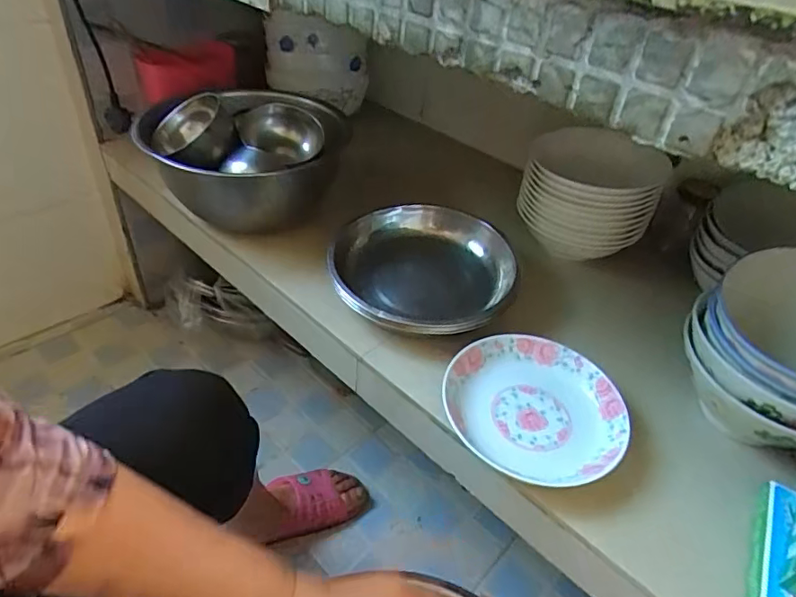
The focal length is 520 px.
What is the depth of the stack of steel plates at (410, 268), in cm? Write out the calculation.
Edge pixels: (327, 266), (517, 266)
Physical size ≈ 23.5 cm
Size in pixels = 517 - 327 = 190 px
Distance from the camera = focal length × physical size / size in pixels = 520 × 23.5 / 190 = 64.3 cm
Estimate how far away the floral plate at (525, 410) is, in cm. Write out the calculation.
Edge pixels: (444, 409), (628, 409)
Physical size ≈ 18.0 cm
Size in pixels = 628 - 444 = 184 px
Distance from the camera = focal length × physical size / size in pixels = 520 × 18.0 / 184 = 50.9 cm
